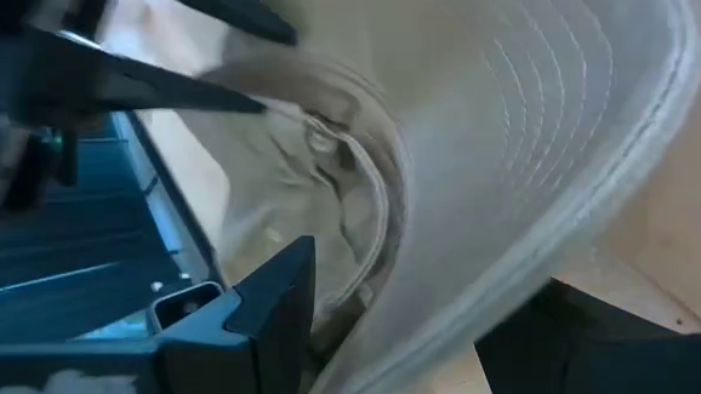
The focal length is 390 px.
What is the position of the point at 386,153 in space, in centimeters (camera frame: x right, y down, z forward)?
(1.3, -1.6, 14.5)

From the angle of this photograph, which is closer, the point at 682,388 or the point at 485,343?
the point at 682,388

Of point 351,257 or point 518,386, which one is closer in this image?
point 518,386

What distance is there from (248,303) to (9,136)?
0.138 metres

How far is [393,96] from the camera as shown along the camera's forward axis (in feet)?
0.462

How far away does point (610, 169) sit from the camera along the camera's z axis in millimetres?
86

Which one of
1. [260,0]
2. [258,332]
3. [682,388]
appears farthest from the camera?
[260,0]

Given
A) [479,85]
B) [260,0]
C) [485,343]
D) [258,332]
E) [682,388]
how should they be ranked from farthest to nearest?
[260,0], [479,85], [485,343], [258,332], [682,388]

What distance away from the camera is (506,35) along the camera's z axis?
11.1 centimetres

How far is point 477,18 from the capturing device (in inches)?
4.57

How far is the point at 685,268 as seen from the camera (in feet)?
0.314

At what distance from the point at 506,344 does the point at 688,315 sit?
2.23 inches

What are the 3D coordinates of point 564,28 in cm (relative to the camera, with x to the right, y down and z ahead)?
(5.5, -4.4, 10.0)

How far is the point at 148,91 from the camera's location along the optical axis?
14.1 centimetres

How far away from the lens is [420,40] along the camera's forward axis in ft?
0.428

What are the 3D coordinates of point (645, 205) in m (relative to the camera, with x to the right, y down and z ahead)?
(0.076, 0.002, 0.100)

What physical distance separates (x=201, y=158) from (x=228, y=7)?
6.13 inches

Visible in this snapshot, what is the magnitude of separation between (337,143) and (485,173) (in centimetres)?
6.3

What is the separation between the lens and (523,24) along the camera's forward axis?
107 mm

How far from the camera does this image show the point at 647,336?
5.5cm

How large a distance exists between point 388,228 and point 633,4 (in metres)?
0.095

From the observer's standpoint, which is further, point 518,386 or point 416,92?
point 416,92
